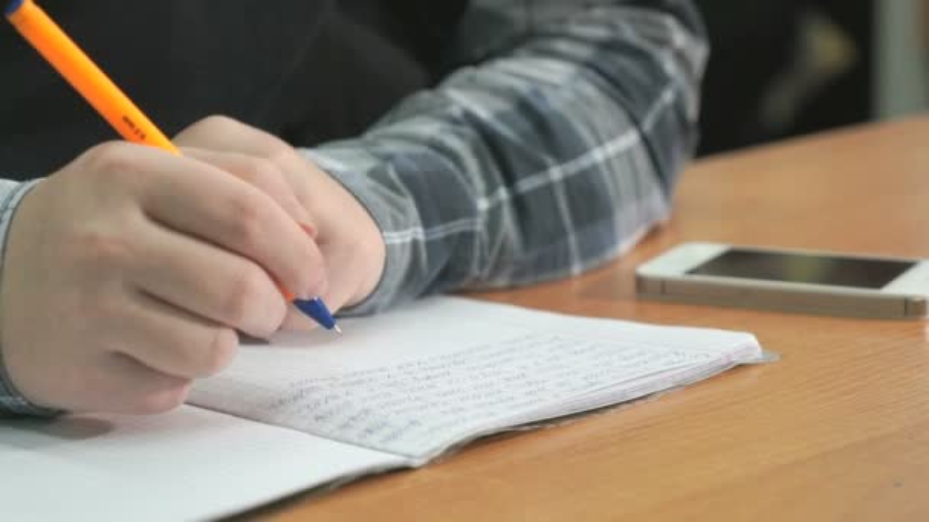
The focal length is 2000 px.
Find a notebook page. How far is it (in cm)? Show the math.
Location: (453, 371)
Endpoints: (191, 399), (755, 344)
Span in the image = √((755 - 191)² + (399 - 344)²) = 567 px
True span ≈ 17.1 cm
Depth = focal length · true span / span in the image = 2000 · 17.1 / 567 = 60.3 cm
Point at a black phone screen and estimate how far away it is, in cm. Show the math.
Location: (804, 269)
Endpoints: (691, 269), (912, 266)
Span in the image = √((912 - 691)² + (269 - 266)²) = 221 px
True span ≈ 7.9 cm
Depth = focal length · true span / span in the image = 2000 · 7.9 / 221 = 71.5 cm
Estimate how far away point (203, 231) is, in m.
0.543
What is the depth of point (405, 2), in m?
0.932
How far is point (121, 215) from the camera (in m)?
0.544
